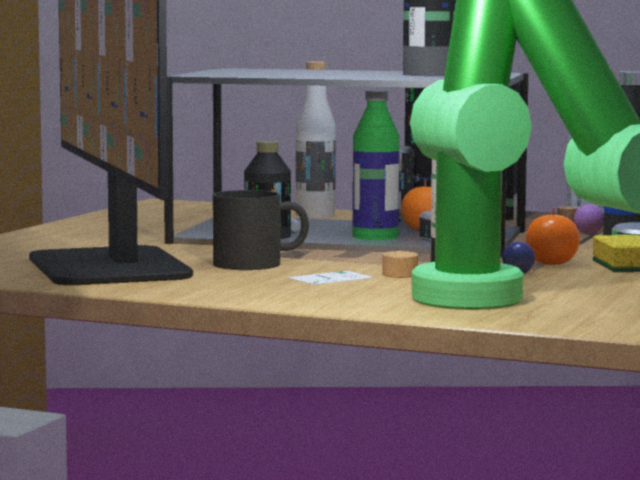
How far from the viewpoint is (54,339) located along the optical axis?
5186 millimetres

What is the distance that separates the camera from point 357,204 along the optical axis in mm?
2298

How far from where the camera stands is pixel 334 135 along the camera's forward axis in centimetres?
256.7

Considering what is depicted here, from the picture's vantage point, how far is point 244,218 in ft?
6.860

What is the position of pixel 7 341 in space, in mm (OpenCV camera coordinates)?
(-827, 269, 4536)

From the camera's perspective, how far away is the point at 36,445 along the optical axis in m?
3.550

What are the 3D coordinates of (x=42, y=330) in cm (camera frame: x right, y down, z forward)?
(-76.0, 24.8, 469.4)

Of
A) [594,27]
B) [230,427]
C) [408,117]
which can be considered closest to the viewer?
[408,117]

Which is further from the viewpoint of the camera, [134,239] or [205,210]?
[205,210]

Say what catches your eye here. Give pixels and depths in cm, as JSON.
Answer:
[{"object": "monitor", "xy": [115, 132], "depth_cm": 201.6}, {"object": "mug", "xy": [251, 229], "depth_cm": 209.4}]

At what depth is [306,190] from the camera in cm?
256.2

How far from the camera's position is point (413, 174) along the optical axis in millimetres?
2510

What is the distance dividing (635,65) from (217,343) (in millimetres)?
1509

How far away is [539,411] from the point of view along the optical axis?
4951mm

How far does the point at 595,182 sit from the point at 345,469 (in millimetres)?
2611

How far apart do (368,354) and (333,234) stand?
9.552 ft

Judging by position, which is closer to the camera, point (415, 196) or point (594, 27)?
point (415, 196)

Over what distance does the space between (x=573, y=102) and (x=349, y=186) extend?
3321 mm
